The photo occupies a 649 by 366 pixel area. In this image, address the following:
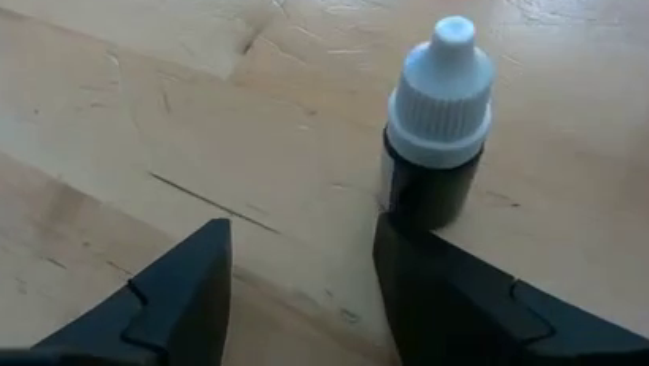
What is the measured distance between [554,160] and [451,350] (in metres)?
0.045

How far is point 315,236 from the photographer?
96 mm

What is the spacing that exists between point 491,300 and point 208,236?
0.047 m

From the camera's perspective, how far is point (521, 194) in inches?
3.90

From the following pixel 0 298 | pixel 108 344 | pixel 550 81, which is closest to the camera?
pixel 108 344

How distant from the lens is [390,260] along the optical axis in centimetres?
9.3

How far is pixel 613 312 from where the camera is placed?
0.090m

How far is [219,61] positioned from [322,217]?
0.046 m

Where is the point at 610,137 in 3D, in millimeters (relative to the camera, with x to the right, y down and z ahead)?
(54, -9, 104)

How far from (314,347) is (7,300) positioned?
0.055 metres

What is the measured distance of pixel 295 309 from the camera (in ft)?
0.297

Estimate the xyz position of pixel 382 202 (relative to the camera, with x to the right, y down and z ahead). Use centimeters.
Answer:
(1.1, 0.3, 10.0)

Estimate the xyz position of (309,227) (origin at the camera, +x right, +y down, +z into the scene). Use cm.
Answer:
(-0.3, 0.8, 9.7)

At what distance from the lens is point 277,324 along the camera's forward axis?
0.090m

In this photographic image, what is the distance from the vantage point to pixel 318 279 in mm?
93

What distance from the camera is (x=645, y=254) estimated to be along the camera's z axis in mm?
94

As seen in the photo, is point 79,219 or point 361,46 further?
point 361,46

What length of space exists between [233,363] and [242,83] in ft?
0.194

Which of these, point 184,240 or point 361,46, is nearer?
point 184,240

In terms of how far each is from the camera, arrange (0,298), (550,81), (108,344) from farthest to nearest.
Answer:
1. (550,81)
2. (0,298)
3. (108,344)

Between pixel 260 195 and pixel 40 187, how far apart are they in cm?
4.5

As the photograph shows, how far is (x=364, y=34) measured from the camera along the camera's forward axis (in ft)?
0.396

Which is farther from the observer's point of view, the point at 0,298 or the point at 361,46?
the point at 361,46
